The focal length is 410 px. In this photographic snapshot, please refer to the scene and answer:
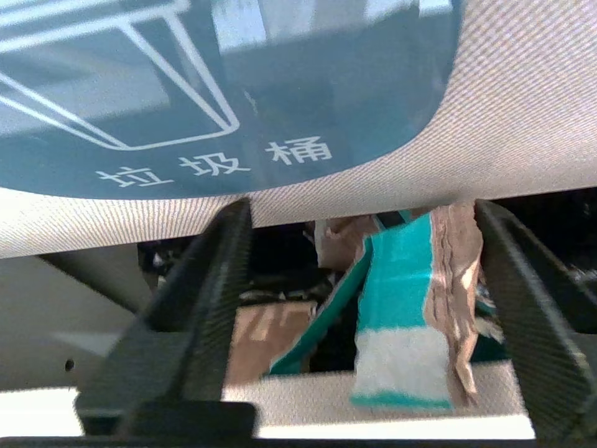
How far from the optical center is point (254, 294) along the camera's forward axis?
230 mm

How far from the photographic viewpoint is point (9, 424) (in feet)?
0.496

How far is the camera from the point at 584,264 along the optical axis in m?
0.206

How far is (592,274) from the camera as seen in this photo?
201 millimetres
